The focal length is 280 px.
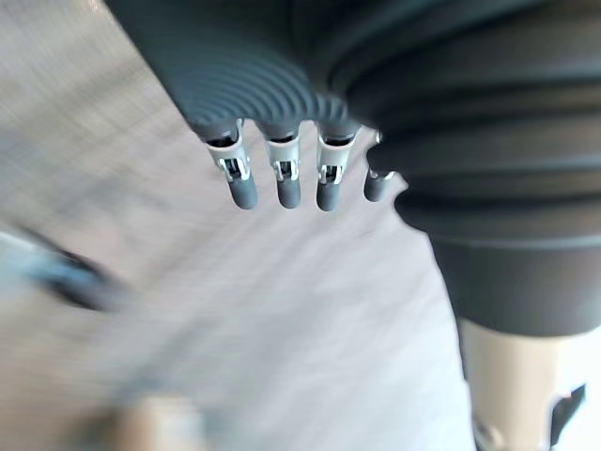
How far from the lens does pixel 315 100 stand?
3.22 inches

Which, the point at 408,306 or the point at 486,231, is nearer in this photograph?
the point at 486,231

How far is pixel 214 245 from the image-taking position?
0.620 m

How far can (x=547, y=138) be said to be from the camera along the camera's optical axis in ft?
0.164

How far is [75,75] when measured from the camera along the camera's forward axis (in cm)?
52.8

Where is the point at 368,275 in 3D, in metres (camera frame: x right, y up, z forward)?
(0.175, -0.121, 0.827)

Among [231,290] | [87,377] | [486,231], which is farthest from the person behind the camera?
[231,290]

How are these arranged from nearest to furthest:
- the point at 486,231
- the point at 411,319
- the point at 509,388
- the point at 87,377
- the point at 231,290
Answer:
1. the point at 486,231
2. the point at 509,388
3. the point at 87,377
4. the point at 231,290
5. the point at 411,319

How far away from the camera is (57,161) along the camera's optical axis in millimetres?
495

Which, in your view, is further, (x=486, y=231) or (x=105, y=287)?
(x=105, y=287)

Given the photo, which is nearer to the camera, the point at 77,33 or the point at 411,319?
the point at 77,33

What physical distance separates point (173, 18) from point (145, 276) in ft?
1.879

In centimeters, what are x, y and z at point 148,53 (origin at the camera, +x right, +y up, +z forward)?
(-3.9, 4.4, 6.9)

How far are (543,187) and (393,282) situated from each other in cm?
85.9

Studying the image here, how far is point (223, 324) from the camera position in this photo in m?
0.607

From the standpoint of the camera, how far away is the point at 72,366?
464mm

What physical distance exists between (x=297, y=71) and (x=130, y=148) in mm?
613

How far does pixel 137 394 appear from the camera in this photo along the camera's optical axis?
50.3 cm

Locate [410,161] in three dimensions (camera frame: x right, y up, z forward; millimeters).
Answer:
(23, 17, 65)

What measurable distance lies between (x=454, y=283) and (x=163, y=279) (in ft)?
1.914

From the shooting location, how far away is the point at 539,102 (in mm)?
49

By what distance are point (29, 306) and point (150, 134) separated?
0.367m

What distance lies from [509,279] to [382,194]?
122 mm
